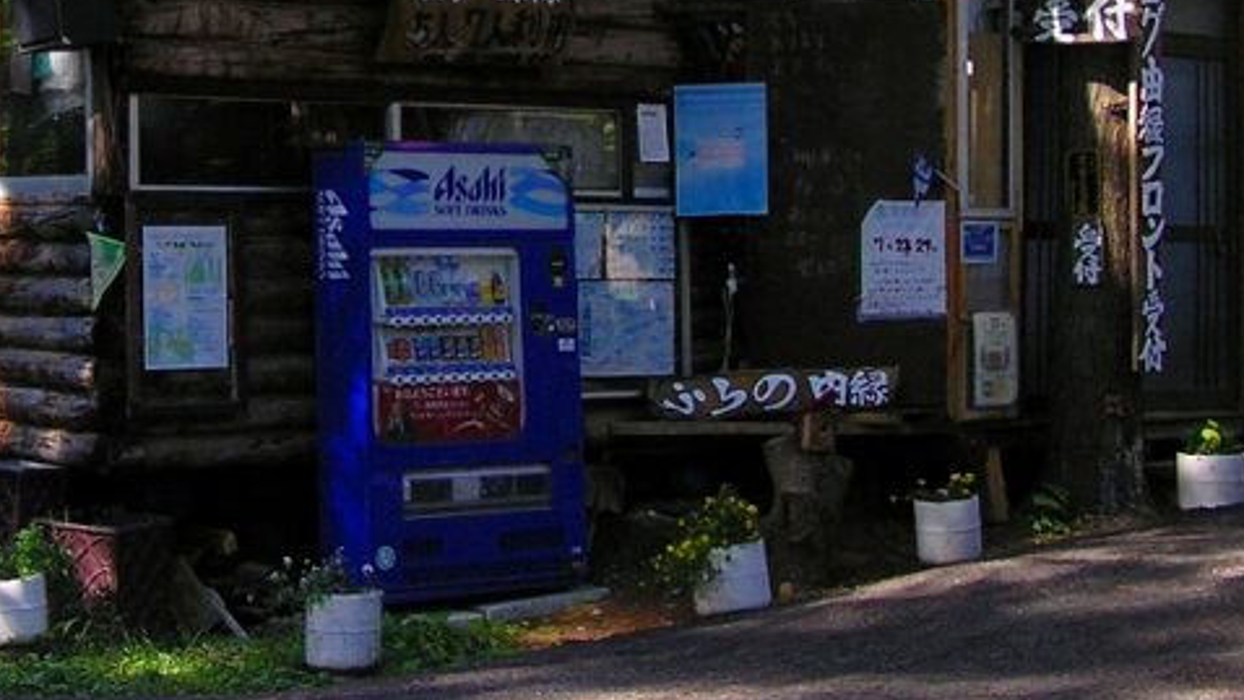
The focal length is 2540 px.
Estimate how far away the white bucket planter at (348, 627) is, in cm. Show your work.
Edge pixels: (343, 591), (343, 674)
True span ≈ 33.6 cm
Span in pixels = 674 − 591 = 83 px
Depth = focal length × true span / span in pixels = 2540 × 33.6 / 83 = 1028.2 cm
